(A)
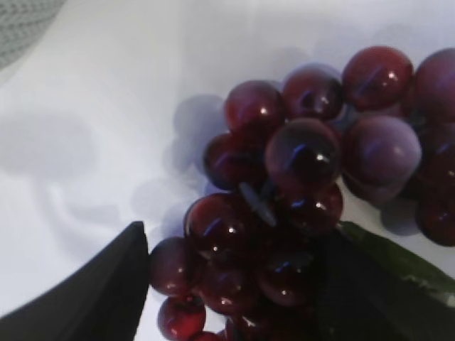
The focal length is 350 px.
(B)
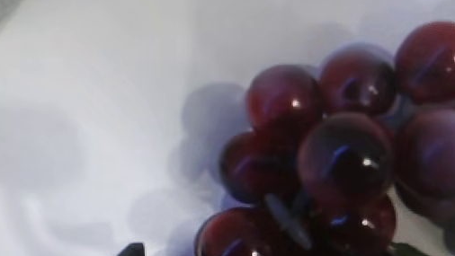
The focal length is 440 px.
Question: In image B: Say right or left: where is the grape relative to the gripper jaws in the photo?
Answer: Right

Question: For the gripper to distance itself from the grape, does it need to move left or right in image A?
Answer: Left

